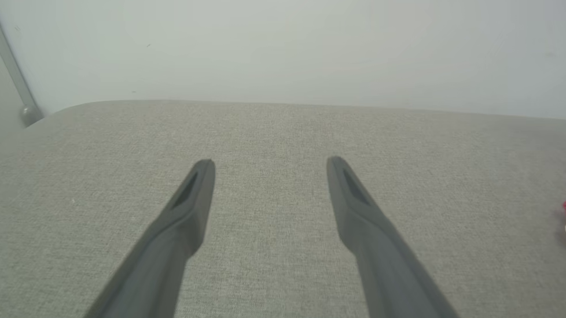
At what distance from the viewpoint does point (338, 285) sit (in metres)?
0.200

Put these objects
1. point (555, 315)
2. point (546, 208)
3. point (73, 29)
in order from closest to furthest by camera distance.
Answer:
point (555, 315)
point (546, 208)
point (73, 29)

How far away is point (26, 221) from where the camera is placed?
240mm

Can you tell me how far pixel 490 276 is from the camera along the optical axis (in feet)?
0.676

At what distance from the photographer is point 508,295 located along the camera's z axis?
0.639 feet

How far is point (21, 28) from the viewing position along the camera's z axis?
1.938ft

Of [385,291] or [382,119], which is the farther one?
[382,119]

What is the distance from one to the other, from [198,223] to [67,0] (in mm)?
725

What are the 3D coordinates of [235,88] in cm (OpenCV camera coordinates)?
(-11.1, -16.4, 64.4)

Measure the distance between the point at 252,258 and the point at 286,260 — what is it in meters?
0.026

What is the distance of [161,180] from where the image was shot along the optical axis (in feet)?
0.925

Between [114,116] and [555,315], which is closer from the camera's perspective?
[555,315]

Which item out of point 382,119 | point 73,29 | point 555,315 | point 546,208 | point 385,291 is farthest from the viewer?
point 73,29

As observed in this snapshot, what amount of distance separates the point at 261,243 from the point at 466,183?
8.56 inches

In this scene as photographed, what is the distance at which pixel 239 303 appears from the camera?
0.620ft

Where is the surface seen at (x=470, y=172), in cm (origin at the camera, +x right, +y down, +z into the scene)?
(20.3, 1.4, 30.3)

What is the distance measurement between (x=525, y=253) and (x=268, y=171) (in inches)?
9.10

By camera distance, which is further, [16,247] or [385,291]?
[16,247]

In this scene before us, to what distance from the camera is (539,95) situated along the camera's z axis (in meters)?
0.614

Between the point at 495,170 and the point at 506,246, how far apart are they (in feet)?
0.374

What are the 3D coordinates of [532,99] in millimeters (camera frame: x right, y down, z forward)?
(574, -136, 621)

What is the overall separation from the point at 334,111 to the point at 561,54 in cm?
55.0

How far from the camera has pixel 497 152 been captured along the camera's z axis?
1.112 ft
